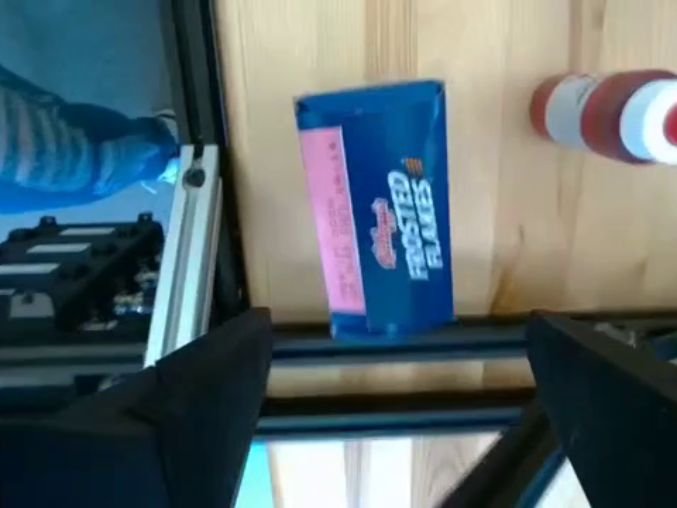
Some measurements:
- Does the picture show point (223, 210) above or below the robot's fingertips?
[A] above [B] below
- A
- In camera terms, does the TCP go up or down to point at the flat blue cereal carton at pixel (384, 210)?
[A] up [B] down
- A
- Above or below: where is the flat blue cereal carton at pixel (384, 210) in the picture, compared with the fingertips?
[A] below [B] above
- B
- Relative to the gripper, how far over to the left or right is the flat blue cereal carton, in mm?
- Left: 4 mm.
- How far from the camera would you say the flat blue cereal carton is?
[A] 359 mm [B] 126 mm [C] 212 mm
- B
